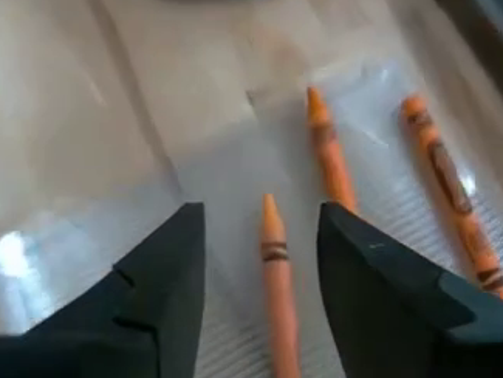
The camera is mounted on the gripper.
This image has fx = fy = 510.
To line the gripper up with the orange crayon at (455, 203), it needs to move 0.07 m to the right.
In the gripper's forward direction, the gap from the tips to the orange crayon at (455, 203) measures 0.07 m.
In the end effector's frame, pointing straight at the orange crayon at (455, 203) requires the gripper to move down.
